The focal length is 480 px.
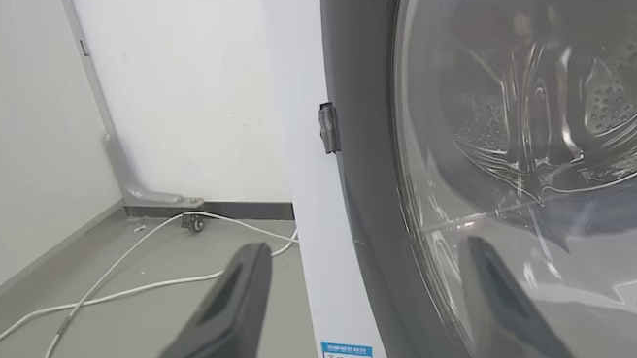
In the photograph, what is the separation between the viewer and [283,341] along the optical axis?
0.833 m

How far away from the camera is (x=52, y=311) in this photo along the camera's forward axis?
3.362 ft

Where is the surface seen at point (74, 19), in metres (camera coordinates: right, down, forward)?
(-0.543, -0.355, 1.171)

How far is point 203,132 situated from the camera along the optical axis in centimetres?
121.5

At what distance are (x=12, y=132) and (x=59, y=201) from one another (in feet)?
0.596

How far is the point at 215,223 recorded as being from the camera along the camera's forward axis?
1.296 metres

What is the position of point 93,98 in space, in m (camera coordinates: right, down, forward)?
(-0.532, -0.189, 1.232)

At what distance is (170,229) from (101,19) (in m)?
0.516

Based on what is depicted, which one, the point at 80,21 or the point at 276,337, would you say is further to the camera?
the point at 80,21

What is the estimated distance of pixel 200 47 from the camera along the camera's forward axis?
1.111 meters

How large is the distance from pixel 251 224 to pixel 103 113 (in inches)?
17.53

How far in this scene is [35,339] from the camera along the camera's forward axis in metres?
0.948

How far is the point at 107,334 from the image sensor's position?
36.68 inches

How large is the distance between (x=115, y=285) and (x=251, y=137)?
448 mm

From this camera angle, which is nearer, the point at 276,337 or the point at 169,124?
the point at 276,337

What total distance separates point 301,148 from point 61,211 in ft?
2.804

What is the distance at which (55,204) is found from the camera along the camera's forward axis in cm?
112.4

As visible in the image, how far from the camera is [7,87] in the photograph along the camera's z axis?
3.334 ft

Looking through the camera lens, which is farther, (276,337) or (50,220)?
(50,220)

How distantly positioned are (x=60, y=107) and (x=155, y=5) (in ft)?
1.017

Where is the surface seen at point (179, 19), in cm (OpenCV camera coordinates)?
(-29.4, -33.9, 109.8)
